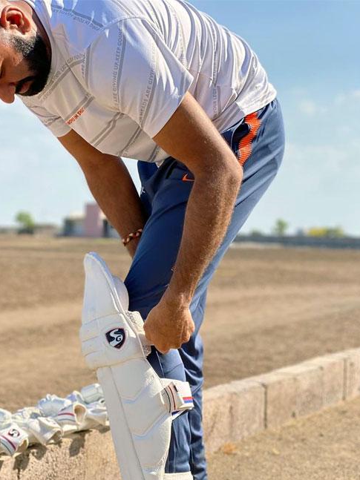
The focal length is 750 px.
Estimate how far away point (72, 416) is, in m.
3.314
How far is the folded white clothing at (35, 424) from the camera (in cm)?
316.8
